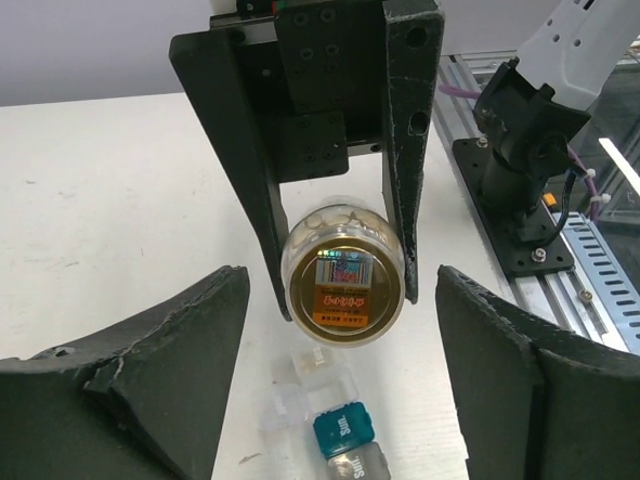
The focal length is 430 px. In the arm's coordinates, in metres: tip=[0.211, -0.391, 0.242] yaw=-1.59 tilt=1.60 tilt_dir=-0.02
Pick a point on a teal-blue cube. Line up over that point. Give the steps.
Teal-blue cube: pixel (342, 429)
Going straight down, the gripper lands at: (339, 276)
Error right in the image: about -0.006 m
Error up in the image: about 0.005 m, ignoring height (the point only appears below the landing spot because of the viewpoint)
Image right, in the arm's axes = (cos(yaw), sin(yaw)) = (cos(-1.59), sin(-1.59)) = (-0.019, -1.000)
Image up, in the arm's axes = (-sin(yaw), cos(yaw)) = (1.000, -0.019)
Move = error right * image right + error up * image up = -0.006 * (-0.019, -1.000) + 0.005 * (1.000, -0.019) = (0.005, 0.006) m
Goal = tip + move = (0.211, -0.391) + (0.005, 0.006) = (0.216, -0.385) m
Distance to move = sqrt(0.005^2 + 0.006^2) = 0.008 m
Lined up to begin with (within 0.02 m)? 0.008 < 0.02, so yes
